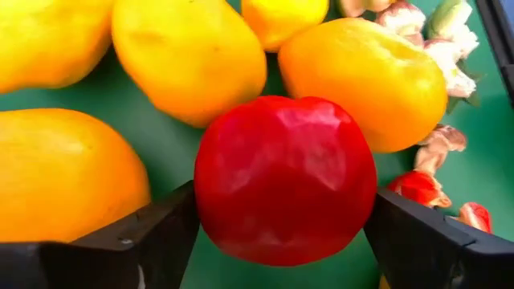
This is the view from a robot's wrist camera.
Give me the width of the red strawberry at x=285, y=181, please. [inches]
The physical width of the red strawberry at x=285, y=181 comes out to 2.3 in.
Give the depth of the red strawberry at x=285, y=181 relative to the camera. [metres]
The red strawberry at x=285, y=181 lies at roughly 0.074 m from the camera.
